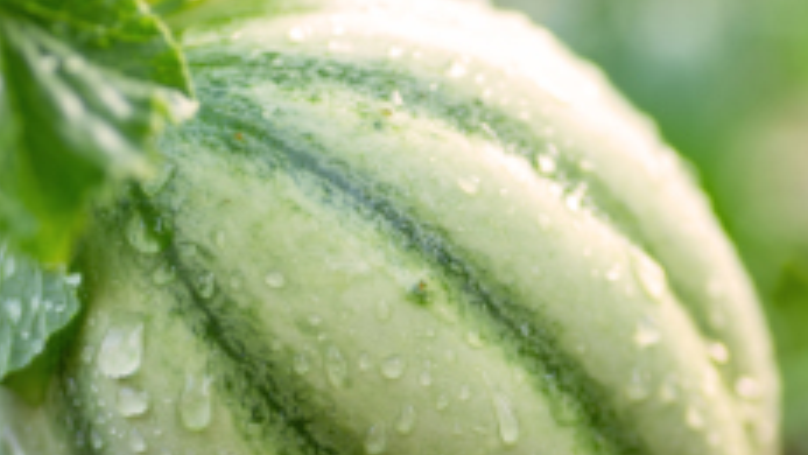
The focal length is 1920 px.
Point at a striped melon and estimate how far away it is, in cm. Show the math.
Location: (400, 365)
Edge pixels: (8, 449), (750, 295)
Size in the image = √((750 - 8)² + (449 - 295)²) = 758 px
True size ≈ 14.2 cm
Distance = focal length × true size / size in the image = 1920 × 14.2 / 758 = 36.0 cm
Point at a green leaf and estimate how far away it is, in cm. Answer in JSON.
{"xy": [36, 106], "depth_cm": 32.4}
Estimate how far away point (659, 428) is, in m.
0.373
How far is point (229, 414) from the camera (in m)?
0.348
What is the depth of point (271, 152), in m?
0.356
